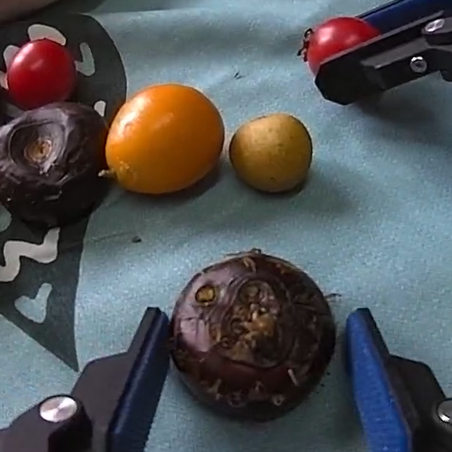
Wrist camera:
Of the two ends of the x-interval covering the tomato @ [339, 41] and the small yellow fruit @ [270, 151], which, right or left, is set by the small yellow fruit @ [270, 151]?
left

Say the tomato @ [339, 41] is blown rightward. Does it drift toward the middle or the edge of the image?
the edge

